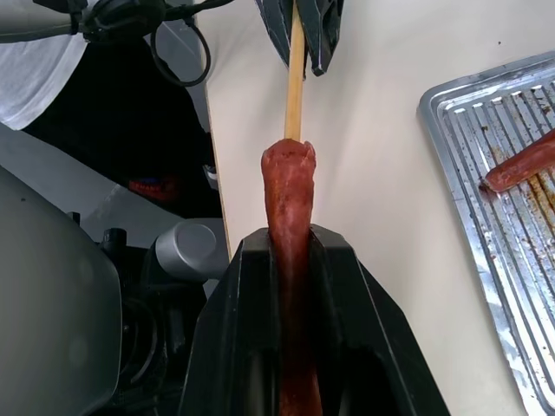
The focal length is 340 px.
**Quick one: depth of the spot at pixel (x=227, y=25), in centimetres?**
39.6 cm

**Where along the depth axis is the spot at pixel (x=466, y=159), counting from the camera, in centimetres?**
23.3 cm

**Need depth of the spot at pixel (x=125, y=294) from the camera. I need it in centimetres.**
37.7 cm

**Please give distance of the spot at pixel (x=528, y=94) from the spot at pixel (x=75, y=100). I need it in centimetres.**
59.4 cm

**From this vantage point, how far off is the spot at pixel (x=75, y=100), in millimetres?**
550 mm

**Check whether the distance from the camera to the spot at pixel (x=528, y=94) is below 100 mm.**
nope

